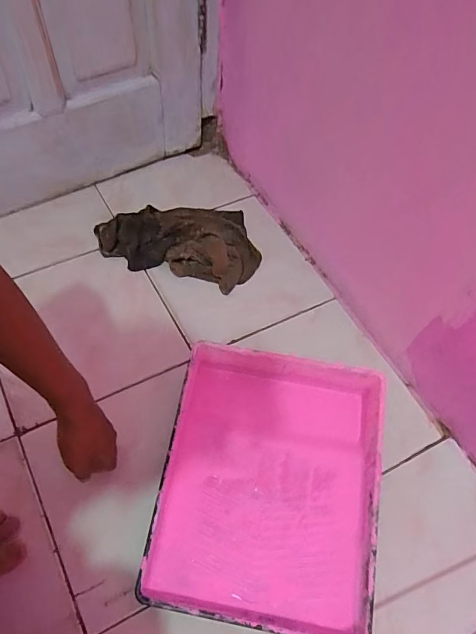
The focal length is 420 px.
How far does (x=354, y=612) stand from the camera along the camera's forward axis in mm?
455

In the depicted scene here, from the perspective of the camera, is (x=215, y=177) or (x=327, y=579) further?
(x=215, y=177)

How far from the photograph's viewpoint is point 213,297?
0.770 meters

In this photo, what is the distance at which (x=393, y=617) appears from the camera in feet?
1.570

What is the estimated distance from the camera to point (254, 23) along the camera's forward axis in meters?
0.875

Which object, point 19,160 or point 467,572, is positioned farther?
point 19,160

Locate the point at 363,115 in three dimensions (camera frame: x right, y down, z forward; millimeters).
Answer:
(255, -404, 985)

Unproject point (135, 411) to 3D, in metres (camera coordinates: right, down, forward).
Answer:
(-0.158, 0.146, 0.614)

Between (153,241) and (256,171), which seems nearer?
(153,241)

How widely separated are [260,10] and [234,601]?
96.7 centimetres

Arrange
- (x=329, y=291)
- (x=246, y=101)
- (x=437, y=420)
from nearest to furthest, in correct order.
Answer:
1. (x=437, y=420)
2. (x=329, y=291)
3. (x=246, y=101)

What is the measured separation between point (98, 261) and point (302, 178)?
0.539 m

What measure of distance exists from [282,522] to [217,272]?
17.64 inches

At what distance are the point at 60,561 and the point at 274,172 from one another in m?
0.926

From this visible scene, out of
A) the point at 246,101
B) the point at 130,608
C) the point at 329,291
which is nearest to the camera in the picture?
the point at 130,608

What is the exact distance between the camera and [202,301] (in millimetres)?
765

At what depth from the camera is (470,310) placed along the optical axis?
55.8 cm

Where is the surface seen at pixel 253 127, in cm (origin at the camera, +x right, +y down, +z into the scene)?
(2.6, -39.6, 100.2)

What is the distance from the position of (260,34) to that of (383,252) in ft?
1.709

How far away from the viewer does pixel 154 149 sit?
943 mm

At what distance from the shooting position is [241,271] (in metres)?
0.794

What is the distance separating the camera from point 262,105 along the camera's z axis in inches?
38.69

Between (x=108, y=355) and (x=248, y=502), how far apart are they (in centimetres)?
33.3
